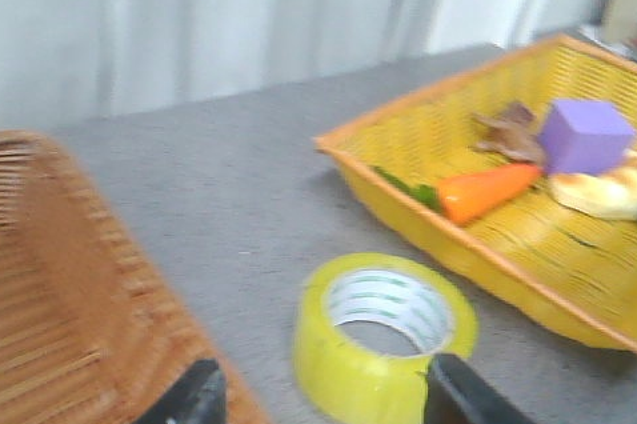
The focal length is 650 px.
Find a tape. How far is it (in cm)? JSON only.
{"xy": [364, 387], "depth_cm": 37.5}
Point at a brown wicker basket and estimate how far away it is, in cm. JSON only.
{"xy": [44, 334], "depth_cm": 39.5}
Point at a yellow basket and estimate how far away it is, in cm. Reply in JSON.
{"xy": [588, 276], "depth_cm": 53.9}
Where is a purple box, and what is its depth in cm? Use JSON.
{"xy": [585, 136], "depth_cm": 58.9}
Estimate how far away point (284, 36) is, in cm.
66.9
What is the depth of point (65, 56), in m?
0.523
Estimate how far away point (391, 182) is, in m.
0.518
